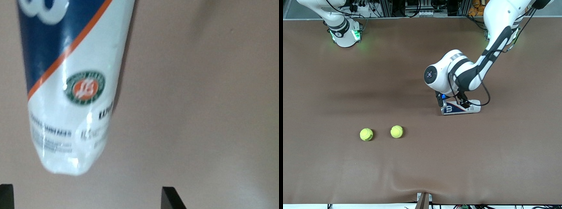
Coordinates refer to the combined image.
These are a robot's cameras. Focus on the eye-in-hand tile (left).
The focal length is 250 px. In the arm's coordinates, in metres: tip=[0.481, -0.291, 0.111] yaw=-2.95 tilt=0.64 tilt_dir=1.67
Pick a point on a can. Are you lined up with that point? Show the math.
Can: pixel (76, 58)
Spot straight below the gripper: (94, 140)
Error right in the image ≈ -0.008 m
Error up in the image ≈ 0.081 m
Image right, in the arm's axes = (cos(yaw), sin(yaw)) = (cos(-2.95), sin(-2.95)) = (-0.982, -0.190)
Image up, in the arm's axes = (-sin(yaw), cos(yaw)) = (0.190, -0.982)
Move = error right × image right + error up × image up = -0.008 × (-0.982, -0.190) + 0.081 × (0.190, -0.982) = (0.023, -0.078) m
Target = tip + move = (0.481, -0.291) + (0.023, -0.078) = (0.504, -0.369) m
Distance to move = √(0.023² + (-0.078)²) = 0.081 m
Lined up (within 0.02 m)? 0.081 ≥ 0.02, so no
